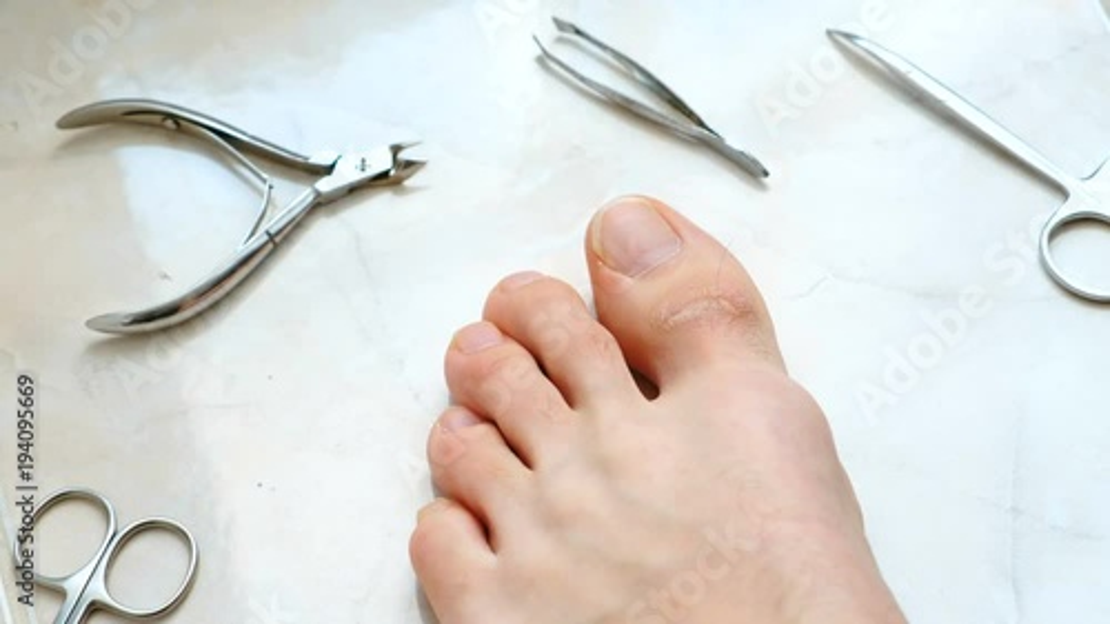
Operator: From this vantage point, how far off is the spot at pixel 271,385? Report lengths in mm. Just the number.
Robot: 456
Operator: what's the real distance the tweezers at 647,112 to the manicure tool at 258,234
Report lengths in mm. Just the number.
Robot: 109
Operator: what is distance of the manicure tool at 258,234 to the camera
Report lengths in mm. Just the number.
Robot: 466
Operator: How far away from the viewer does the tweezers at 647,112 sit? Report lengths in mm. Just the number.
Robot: 486
